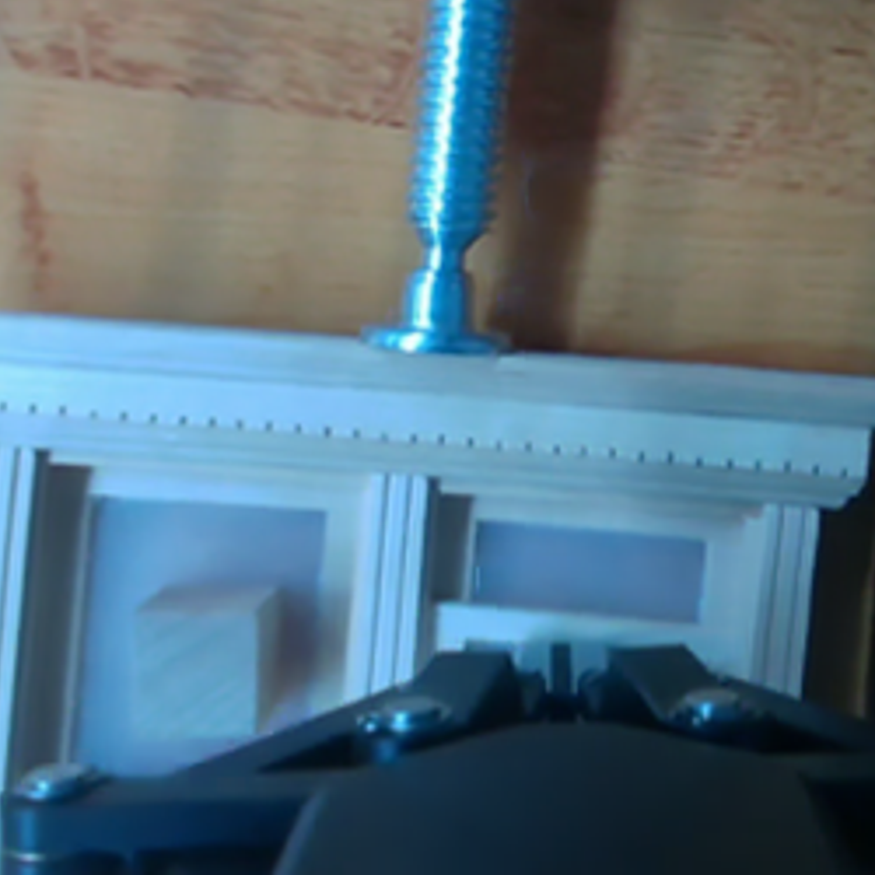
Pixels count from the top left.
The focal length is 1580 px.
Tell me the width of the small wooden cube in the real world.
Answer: 2.2 cm
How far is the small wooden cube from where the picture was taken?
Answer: 25.0 cm
